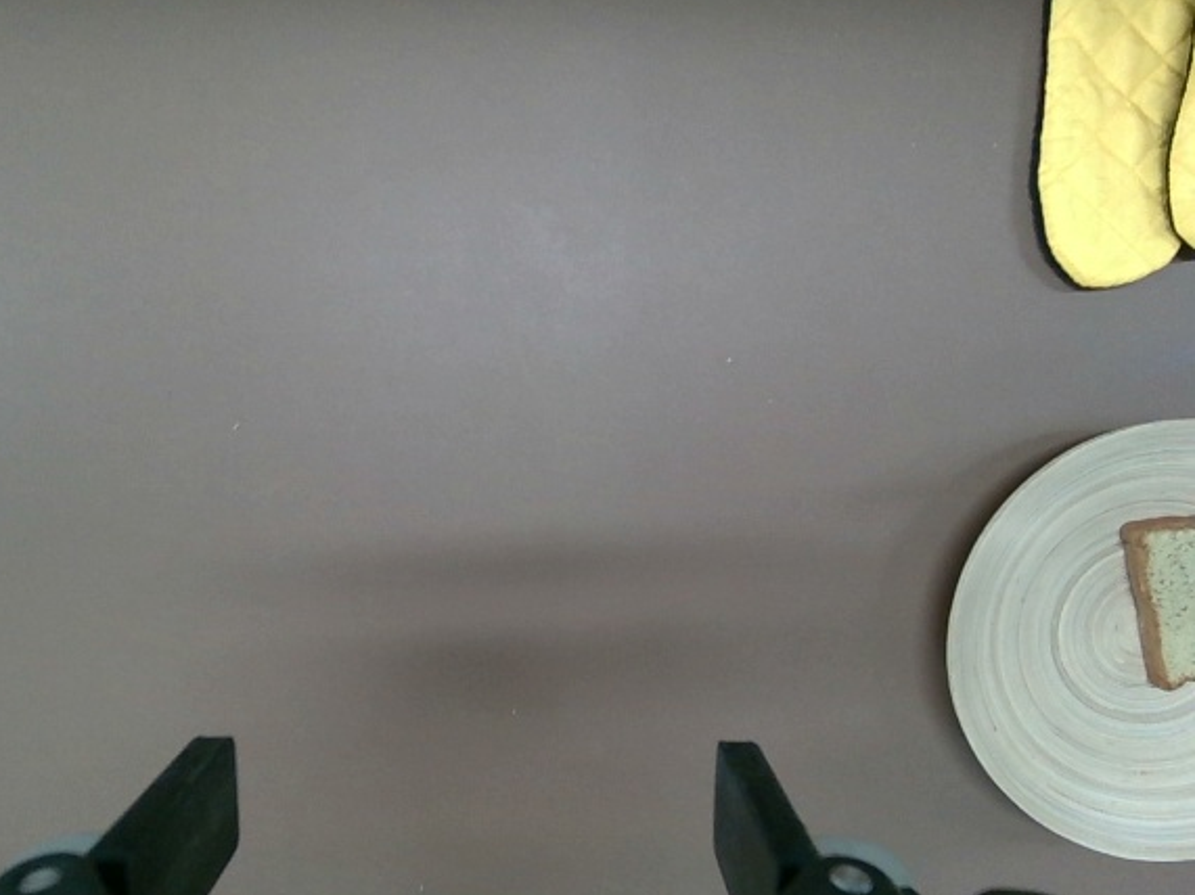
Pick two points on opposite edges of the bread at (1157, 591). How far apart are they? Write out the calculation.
Actual size ~ 11.8 cm
Edges: (1157, 517), (1157, 686)
Apparent size = 686 - 517 = 169 px
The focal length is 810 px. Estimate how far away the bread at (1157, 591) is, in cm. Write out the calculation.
Distance = focal length * actual size / apparent size = 810 * 11.8 / 169 = 56.6 cm
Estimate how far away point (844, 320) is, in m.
0.547
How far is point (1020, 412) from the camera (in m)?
0.549
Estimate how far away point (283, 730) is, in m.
0.578
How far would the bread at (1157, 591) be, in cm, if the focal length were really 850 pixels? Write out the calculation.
Distance = focal length * actual size / apparent size = 850 * 11.8 / 169 = 59.3 cm
